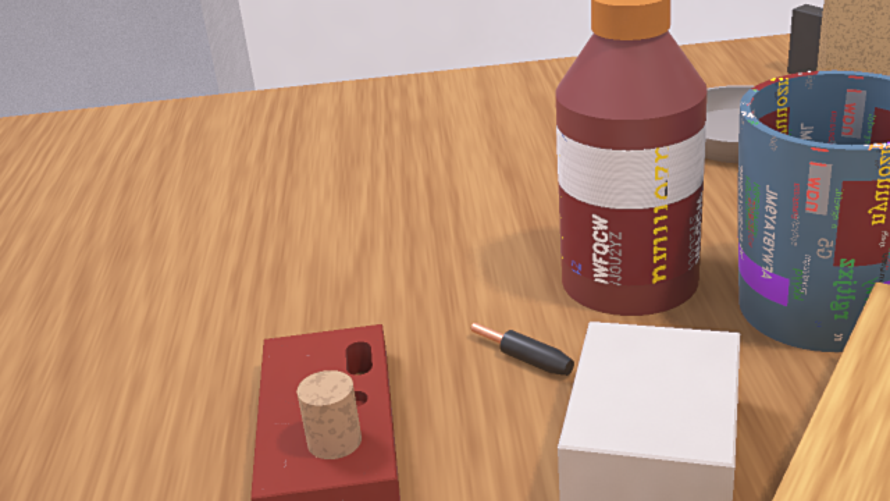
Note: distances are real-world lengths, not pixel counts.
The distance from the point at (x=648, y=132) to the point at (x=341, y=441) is 6.3 inches.
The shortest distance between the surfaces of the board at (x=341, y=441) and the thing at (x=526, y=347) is 1.4 inches.
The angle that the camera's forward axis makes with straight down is 60°.
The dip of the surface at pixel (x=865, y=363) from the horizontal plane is 0°.
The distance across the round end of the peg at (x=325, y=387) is 0.7 inches.
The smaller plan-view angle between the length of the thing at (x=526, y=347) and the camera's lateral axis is 41°.
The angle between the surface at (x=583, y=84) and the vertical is 34°.
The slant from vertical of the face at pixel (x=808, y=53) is 0°.
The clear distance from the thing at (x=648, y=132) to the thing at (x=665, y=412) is 1.9 inches.
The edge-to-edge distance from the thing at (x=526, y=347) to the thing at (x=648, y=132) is 1.5 inches.
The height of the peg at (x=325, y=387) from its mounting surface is 0.9 inches.
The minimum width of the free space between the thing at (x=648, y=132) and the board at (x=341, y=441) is 3.3 inches.
